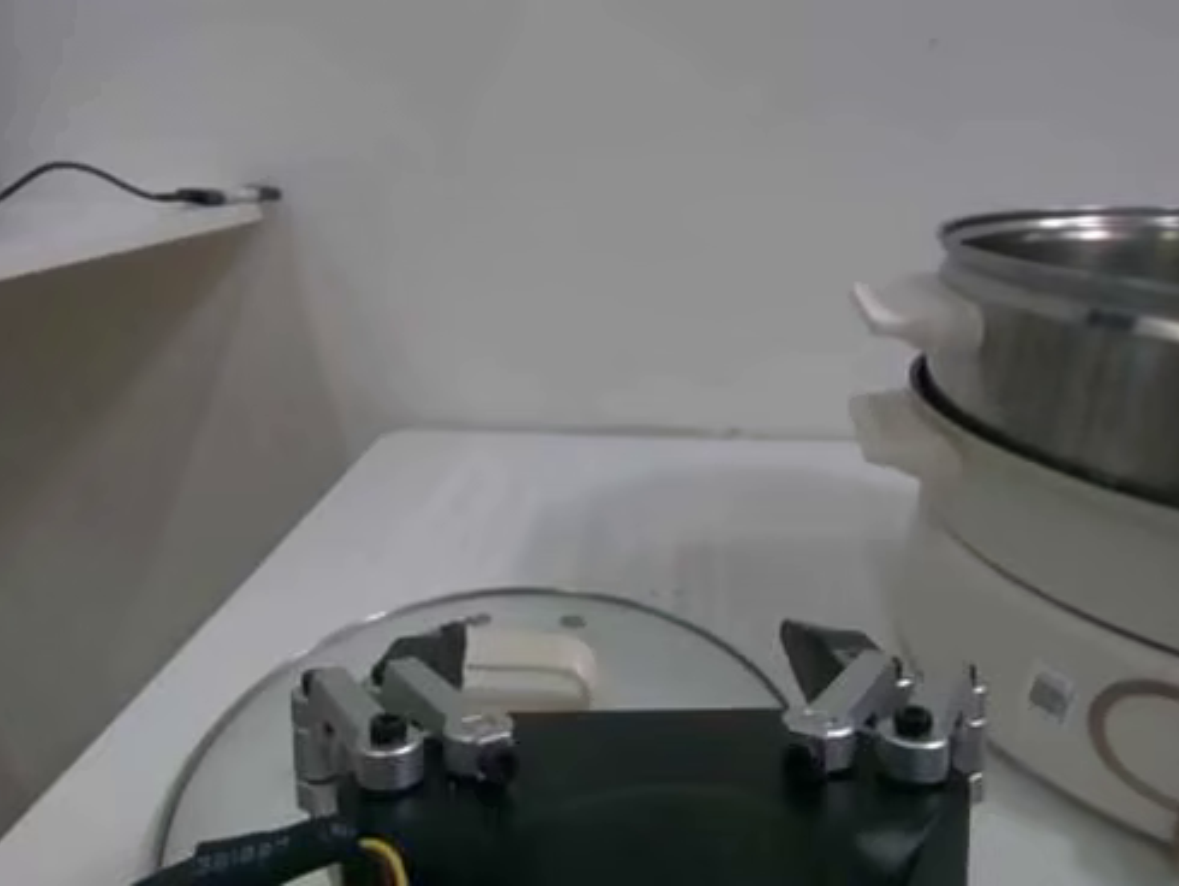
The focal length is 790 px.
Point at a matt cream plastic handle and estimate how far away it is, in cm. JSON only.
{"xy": [910, 311], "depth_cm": 33.6}
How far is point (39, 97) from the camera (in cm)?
68.5
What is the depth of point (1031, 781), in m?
0.343
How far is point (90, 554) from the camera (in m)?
0.867
